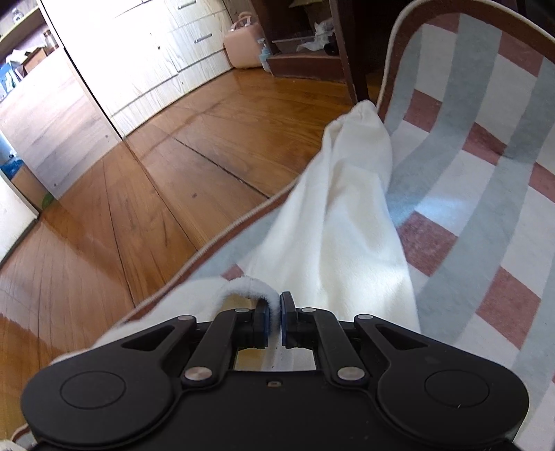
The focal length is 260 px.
Q: Let me know the depth of the glossy wooden plank floor at (x=146, y=194). In metres, please. Answer in JSON.
A: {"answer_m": 0.539}
Q: Which is nearer to us in this shot, pixel (x=142, y=84) or pixel (x=398, y=208)? Answer in JSON.
A: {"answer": "pixel (x=398, y=208)"}
Q: Between the glossy wooden plank floor at (x=146, y=194) and the checked rug at (x=486, y=194), how far is it? In metres, please. Answer in JSON.
A: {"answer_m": 0.641}
Q: How far from the camera would you say the cream-white garment at (x=347, y=215) is? In metres, please. Answer in JSON.
A: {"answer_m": 0.258}
Q: In terms of depth, which comes first from the camera: pixel (x=143, y=156) or the checked rug at (x=486, y=194)? Answer in JSON.
A: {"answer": "checked rug at (x=486, y=194)"}
Q: Work out which of pixel (x=242, y=211) and pixel (x=273, y=141) is closer to the camera. Answer in JSON.
A: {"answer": "pixel (x=242, y=211)"}
Q: Let me know the depth of pixel (x=367, y=163). In metres, please. Answer in JSON.
A: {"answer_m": 0.319}
Q: Give the depth of pixel (x=296, y=128) relative to the camera. In metres, please. Answer in JSON.
A: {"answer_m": 0.499}
